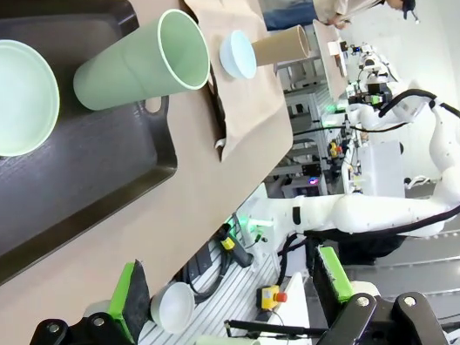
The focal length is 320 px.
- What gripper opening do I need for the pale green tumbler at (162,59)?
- 72 mm.
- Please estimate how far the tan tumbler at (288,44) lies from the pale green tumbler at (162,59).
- 596 mm.
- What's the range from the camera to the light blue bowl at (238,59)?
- 670 mm.
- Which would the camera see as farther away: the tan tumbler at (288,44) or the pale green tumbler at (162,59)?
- The tan tumbler.
